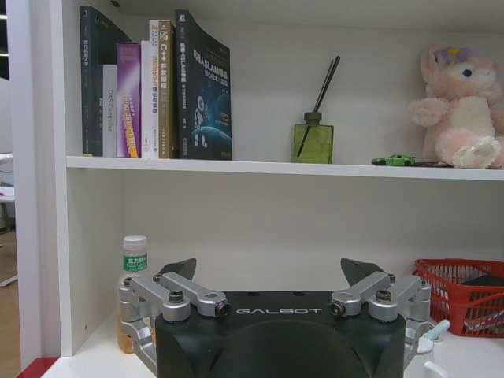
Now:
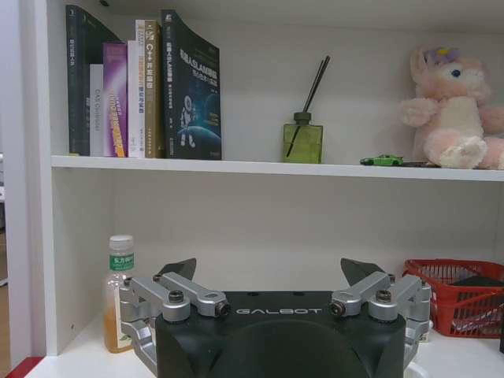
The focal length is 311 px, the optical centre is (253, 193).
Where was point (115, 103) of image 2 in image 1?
[128, 103]
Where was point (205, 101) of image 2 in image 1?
[216, 101]
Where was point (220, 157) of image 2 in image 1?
[231, 158]
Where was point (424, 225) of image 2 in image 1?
[434, 225]
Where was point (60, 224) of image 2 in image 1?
[74, 224]
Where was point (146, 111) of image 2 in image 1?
[159, 111]
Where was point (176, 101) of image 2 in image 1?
[190, 101]
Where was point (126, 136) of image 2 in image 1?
[139, 137]
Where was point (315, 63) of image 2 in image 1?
[325, 63]
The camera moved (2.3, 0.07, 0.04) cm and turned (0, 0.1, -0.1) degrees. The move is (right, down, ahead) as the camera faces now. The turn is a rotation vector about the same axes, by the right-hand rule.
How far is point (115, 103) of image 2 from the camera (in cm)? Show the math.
In image 1: (128, 103)
Lens distortion: small
With the camera's turn undone = (128, 103) rotated by (0, -0.1, 0.1) degrees = (128, 103)
Parallax in x = 128 - 115 = 13 px
Pixels from centre = 128 - 253 = -125 px
Depth = (focal length * move right - pixels from centre * move ahead) / parallax = (311 * 2.3 - (-125) * 0.04) / 13 = (715.3 - (-5)) / 13 = 720.3 / 13 = 55.4 cm
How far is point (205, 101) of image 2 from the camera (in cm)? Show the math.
In image 1: (216, 101)
Lens distortion: small
With the camera's turn undone = (216, 101) rotated by (0, -0.1, 0.1) degrees = (216, 101)
Parallax in x = 216 - 205 = 11 px
Pixels from centre = 216 - 253 = -37 px
Depth = (focal length * move right - pixels from centre * move ahead) / parallax = (311 * 2.3 - (-37) * 0.04) / 11 = (715.3 - (-1.48)) / 11 = 716.78 / 11 = 65.2 cm
